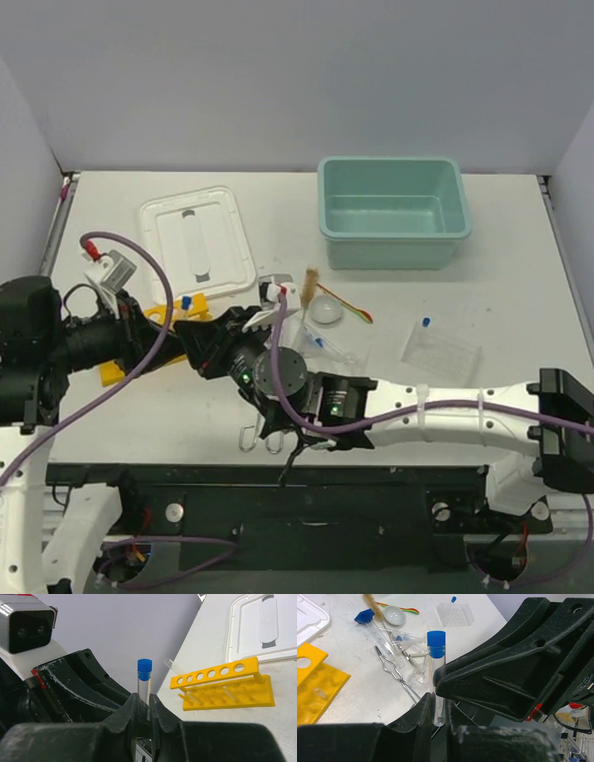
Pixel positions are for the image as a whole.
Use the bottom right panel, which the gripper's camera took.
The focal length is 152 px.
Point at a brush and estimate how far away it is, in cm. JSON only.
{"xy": [370, 602], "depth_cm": 43.5}
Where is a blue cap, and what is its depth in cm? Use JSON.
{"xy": [436, 639], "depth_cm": 11.1}
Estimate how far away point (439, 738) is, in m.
0.043
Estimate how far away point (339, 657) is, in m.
0.366
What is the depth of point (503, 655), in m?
0.109
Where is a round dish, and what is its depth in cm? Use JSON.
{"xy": [394, 615], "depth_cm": 45.5}
